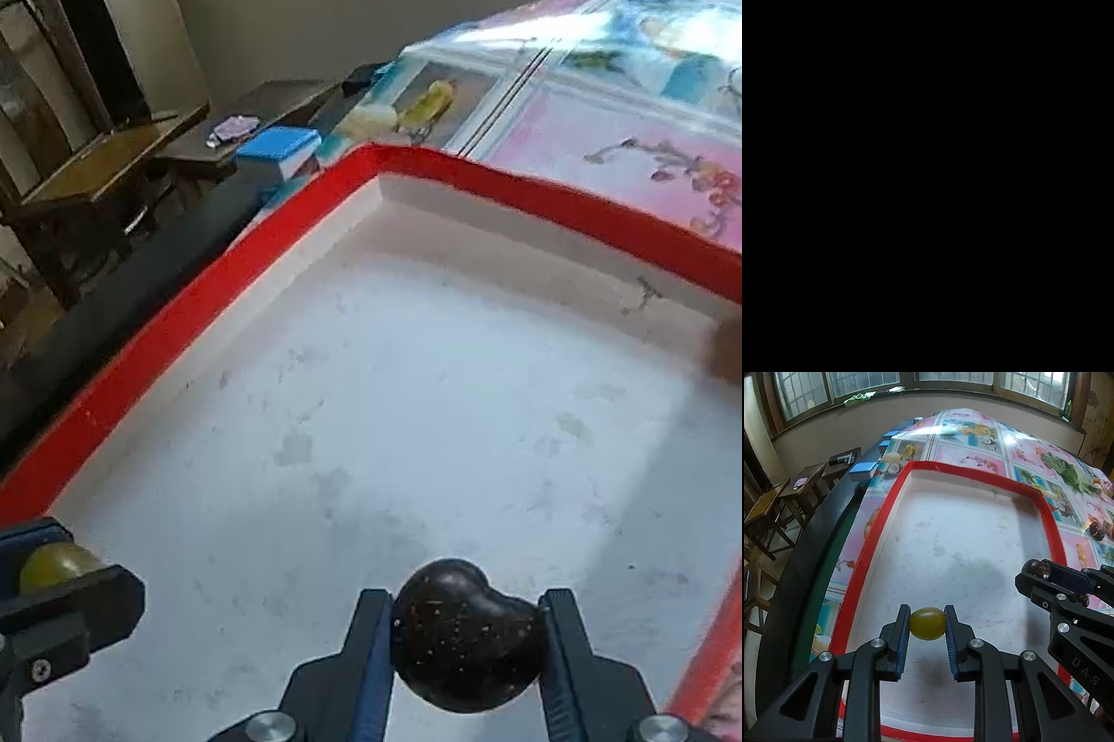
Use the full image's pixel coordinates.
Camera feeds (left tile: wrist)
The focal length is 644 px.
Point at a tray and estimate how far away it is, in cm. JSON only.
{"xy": [592, 210], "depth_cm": 20.6}
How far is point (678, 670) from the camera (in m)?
0.14
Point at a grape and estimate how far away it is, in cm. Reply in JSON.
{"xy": [57, 566], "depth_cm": 13.2}
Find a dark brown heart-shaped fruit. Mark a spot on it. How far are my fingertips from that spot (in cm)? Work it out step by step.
Where the fingertips would meet: at (466, 627), depth ~ 12.9 cm
Dark brown heart-shaped fruit: at (466, 650), depth ~ 10.6 cm
Ahead = object depth - fingertip depth = 10.6 - 12.9 = -2.3 cm
Right of the fingertips ~ 0.0 cm
Down from the fingertips ~ -0.2 cm
Straight-line distance = sqrt(ahead**2 + right**2 + down**2) = sqrt((-2.3)**2 + 0.0**2 + (-0.2)**2) = 2.3 cm
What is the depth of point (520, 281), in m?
0.22
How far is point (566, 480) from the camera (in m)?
0.18
